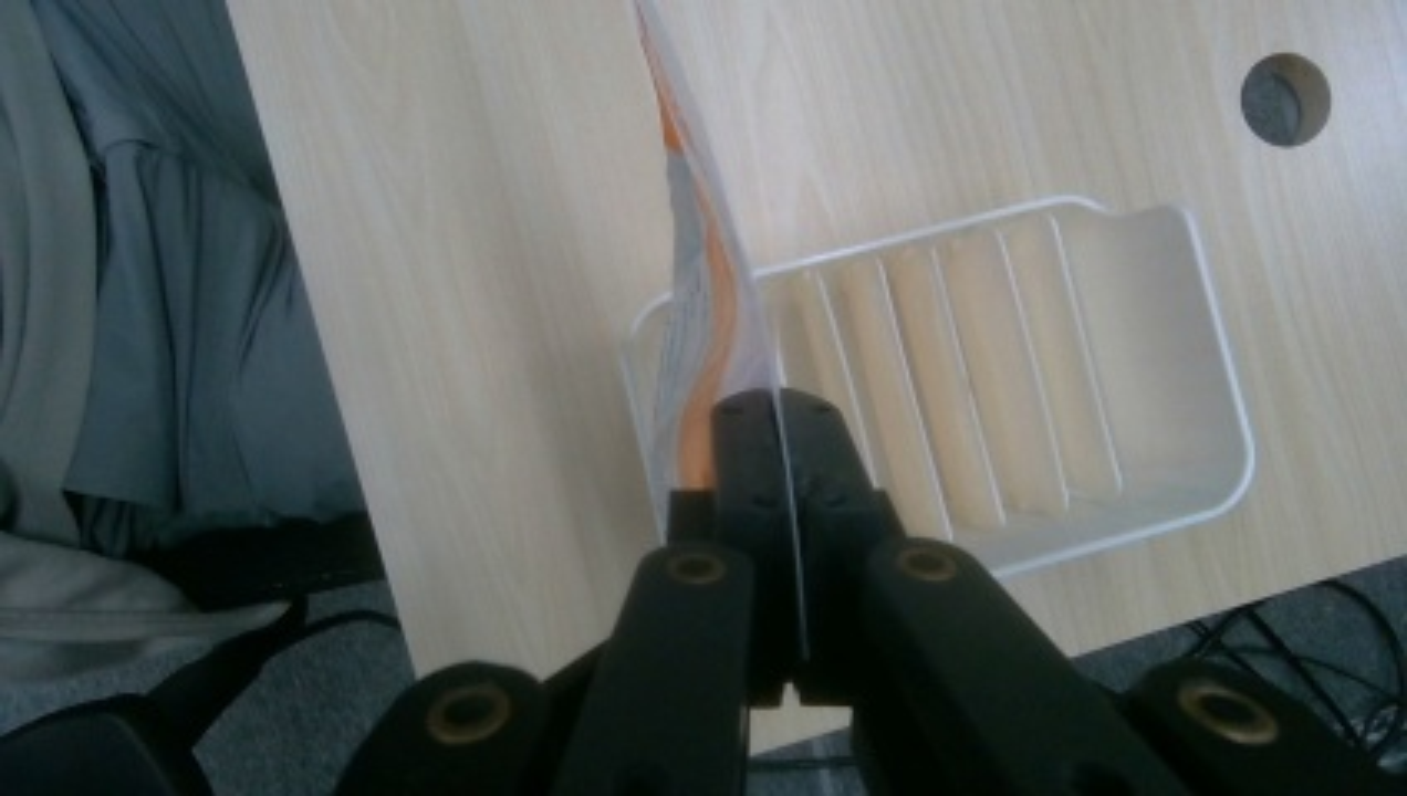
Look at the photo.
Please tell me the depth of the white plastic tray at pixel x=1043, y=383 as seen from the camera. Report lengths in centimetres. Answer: Around 34.9 cm.
